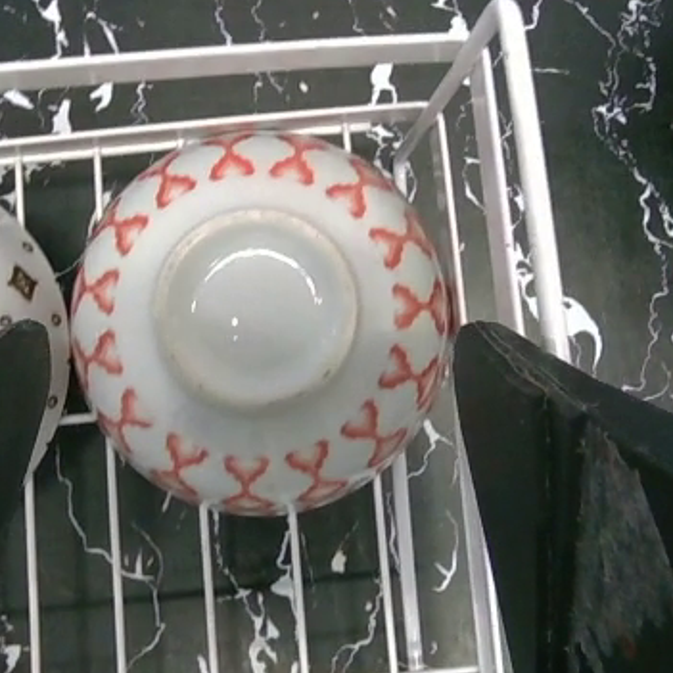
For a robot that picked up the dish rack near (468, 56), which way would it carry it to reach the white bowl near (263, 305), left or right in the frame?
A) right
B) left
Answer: B) left
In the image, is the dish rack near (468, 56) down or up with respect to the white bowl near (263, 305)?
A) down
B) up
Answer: B) up
